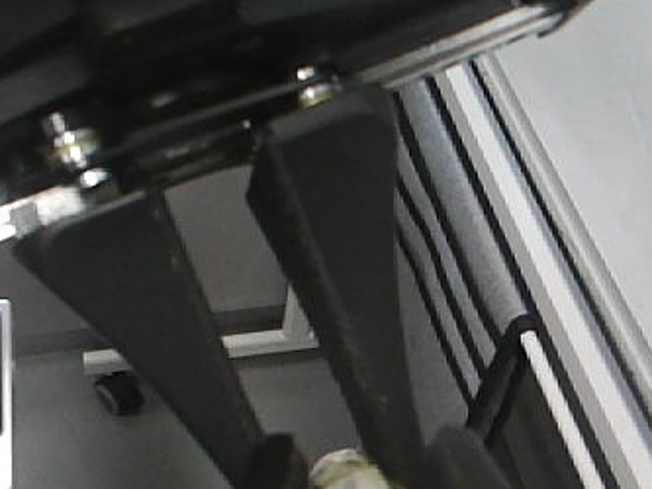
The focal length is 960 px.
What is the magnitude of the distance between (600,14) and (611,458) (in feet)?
0.713

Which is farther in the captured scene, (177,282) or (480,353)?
(480,353)

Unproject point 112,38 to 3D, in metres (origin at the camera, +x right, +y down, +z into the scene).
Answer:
(-0.029, -0.028, 0.134)

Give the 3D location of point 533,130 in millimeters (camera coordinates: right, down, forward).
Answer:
(117, -64, 535)

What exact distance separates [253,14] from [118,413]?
124.4 centimetres

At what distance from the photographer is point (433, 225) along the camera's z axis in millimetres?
697

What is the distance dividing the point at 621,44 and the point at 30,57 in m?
0.352

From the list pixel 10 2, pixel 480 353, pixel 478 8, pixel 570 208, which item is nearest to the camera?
pixel 10 2

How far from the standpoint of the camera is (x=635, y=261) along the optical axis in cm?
44.2

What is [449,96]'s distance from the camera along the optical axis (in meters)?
0.641

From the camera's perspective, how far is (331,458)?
0.414ft

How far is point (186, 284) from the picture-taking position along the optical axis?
14.9 centimetres

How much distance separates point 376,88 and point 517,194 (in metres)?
0.424

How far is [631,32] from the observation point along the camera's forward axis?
0.430 meters

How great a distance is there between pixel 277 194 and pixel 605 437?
0.366 meters

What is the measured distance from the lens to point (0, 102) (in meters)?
0.145

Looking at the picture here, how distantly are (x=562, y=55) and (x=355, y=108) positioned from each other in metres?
0.372

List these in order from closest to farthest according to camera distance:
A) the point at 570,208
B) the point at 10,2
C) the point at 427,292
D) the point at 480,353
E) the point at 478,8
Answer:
the point at 10,2 → the point at 478,8 → the point at 570,208 → the point at 480,353 → the point at 427,292

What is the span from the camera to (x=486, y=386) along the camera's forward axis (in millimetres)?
626

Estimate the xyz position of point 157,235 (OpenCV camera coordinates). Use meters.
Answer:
(-0.025, -0.001, 0.146)

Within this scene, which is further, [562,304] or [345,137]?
[562,304]

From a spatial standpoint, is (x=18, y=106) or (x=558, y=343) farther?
(x=558, y=343)

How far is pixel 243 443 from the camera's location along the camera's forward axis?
0.153m
